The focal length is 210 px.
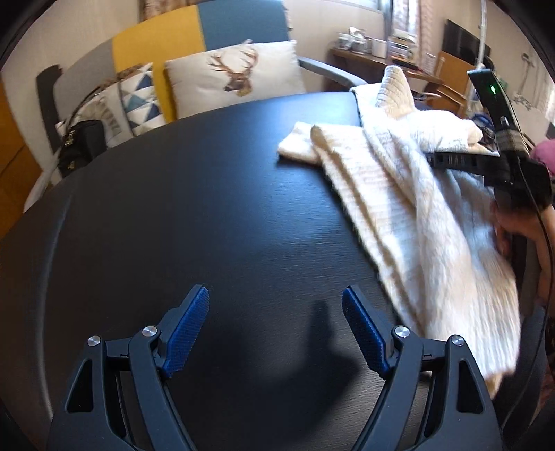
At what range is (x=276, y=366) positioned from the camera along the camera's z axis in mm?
112

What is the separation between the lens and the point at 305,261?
152mm

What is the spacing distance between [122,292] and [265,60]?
830mm

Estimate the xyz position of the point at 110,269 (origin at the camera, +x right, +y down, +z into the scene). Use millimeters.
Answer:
(-157, 34, 162)

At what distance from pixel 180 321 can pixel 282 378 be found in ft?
0.231

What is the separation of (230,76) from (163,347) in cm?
80.5

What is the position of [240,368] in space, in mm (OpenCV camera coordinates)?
(-20, 82, 112)

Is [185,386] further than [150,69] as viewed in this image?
No

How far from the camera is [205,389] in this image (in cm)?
10.6

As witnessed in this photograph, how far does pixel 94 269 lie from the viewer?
0.542 feet

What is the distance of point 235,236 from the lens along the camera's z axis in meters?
0.170

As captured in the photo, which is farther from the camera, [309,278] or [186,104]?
[186,104]

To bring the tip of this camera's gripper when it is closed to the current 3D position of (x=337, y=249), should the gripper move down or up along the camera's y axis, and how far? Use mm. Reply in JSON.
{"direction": "up", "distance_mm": 24}

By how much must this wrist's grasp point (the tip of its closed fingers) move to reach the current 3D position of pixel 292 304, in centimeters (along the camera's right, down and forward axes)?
(1.3, 1.0, 0.4)

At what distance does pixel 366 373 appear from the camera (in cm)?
10.5

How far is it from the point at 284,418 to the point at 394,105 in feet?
1.306

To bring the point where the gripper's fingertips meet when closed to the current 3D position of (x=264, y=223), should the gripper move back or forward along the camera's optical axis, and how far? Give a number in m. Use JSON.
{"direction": "forward", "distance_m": 0.045}

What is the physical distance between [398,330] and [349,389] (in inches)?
2.40

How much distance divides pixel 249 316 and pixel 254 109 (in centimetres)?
32.0

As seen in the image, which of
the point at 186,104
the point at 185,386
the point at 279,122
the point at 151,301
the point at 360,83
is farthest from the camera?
the point at 186,104

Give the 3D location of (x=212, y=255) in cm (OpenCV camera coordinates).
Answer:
(-4.6, 1.6, 16.1)

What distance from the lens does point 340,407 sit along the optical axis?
9.4 centimetres

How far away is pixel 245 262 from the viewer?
15.6cm

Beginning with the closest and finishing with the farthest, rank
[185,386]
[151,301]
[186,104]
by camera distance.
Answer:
[185,386] < [151,301] < [186,104]

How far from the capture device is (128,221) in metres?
0.195

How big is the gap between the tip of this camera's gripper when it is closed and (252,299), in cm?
1.8
